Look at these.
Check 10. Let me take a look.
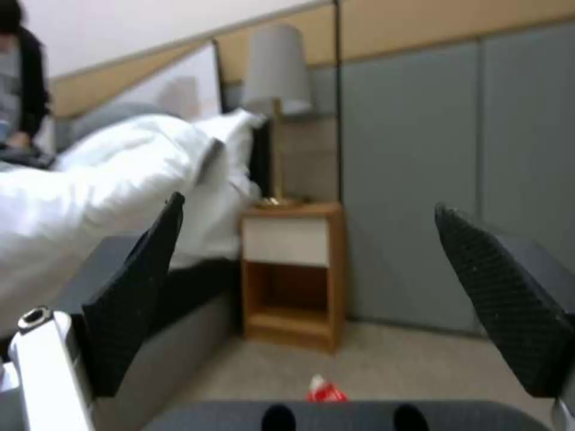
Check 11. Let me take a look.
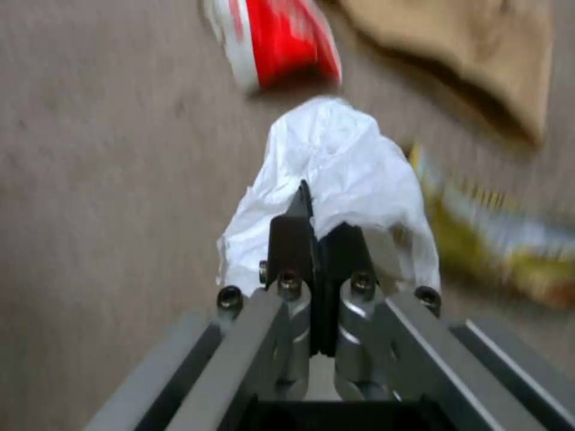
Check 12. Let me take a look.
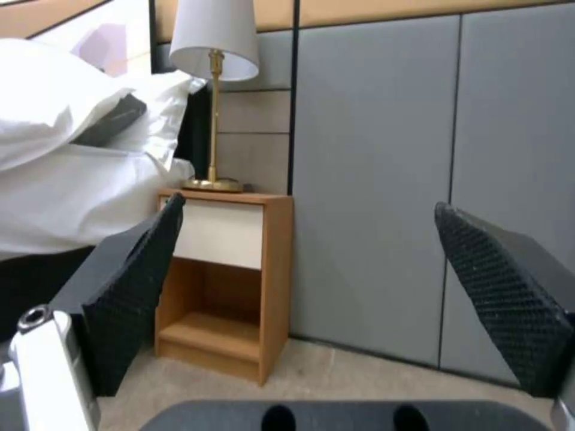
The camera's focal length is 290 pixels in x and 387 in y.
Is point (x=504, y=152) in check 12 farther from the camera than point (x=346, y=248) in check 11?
Yes.
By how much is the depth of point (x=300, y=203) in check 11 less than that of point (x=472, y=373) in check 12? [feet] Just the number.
2.7
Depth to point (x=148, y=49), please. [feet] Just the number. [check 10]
5.7
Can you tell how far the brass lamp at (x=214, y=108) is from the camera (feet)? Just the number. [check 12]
3.3
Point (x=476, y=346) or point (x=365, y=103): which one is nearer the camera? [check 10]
point (x=476, y=346)
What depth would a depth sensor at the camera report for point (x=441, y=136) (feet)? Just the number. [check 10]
3.8
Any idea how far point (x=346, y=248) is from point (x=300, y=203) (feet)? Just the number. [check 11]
0.1
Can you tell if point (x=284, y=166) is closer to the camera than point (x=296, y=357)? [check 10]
No.
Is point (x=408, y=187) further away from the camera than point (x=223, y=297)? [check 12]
No.
